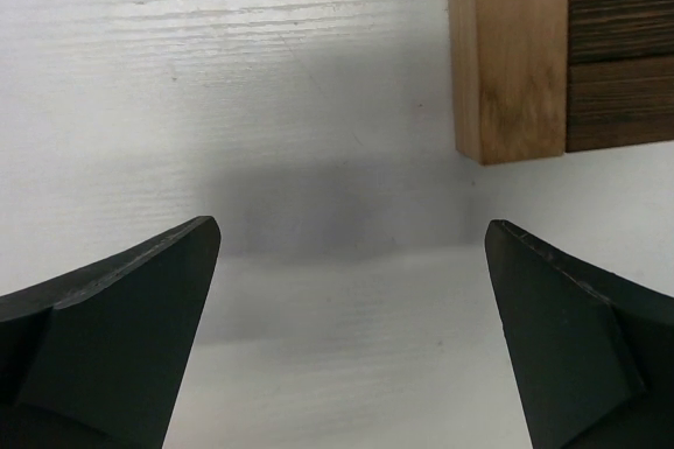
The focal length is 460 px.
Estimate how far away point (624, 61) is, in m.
0.146
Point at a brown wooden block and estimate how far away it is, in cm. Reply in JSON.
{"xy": [659, 98], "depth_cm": 15.1}
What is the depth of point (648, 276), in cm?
20.4
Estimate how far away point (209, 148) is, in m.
0.165
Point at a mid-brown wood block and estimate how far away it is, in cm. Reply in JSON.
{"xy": [508, 18], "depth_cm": 13.7}
